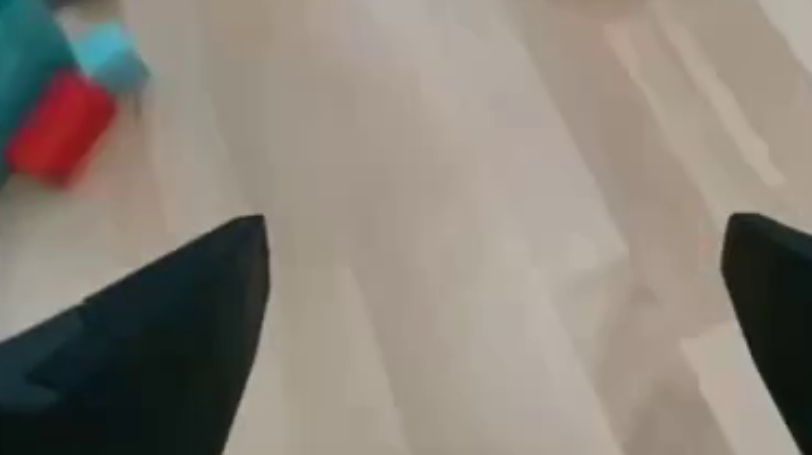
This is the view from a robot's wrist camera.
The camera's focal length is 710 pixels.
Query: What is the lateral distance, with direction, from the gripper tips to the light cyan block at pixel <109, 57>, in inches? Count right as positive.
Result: -7.8
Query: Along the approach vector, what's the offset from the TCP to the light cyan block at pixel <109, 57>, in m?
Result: 0.316
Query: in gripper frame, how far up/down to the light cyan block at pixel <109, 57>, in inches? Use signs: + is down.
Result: 2.0
